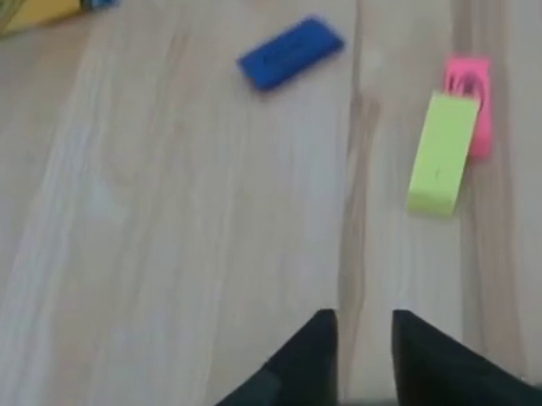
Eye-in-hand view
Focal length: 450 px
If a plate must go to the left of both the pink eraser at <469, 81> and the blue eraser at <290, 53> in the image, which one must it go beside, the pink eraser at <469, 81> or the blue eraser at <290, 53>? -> the blue eraser
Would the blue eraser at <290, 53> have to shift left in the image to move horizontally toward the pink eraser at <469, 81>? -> no
